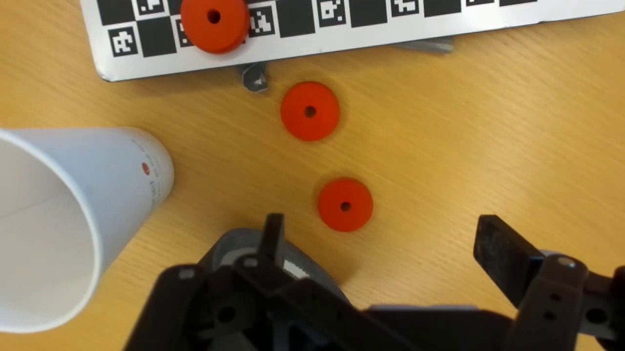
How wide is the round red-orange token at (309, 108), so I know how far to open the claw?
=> Roughly 36 mm.
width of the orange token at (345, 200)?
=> Roughly 37 mm.
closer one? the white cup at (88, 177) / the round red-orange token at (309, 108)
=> The white cup.
